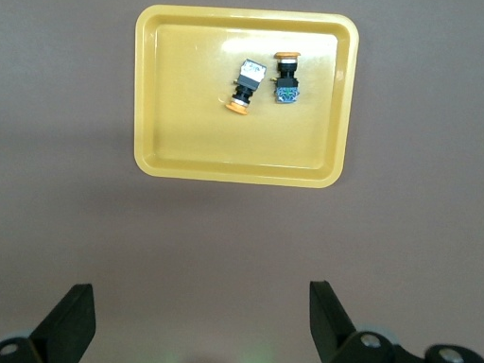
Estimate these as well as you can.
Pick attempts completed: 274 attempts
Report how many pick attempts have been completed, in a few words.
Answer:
274 attempts
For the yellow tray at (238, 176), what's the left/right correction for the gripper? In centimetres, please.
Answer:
3.5 centimeters right
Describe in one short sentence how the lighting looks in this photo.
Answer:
The lighting is fairly dim and soft, with a mild glare on the tray.
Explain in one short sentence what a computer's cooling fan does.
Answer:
It moves air through the computer to carry heat away from its parts.
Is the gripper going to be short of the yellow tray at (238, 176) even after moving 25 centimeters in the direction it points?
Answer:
Yep
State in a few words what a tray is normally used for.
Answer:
Holding or carrying items
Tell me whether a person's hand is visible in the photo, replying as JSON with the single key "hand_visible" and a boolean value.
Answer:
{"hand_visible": false}
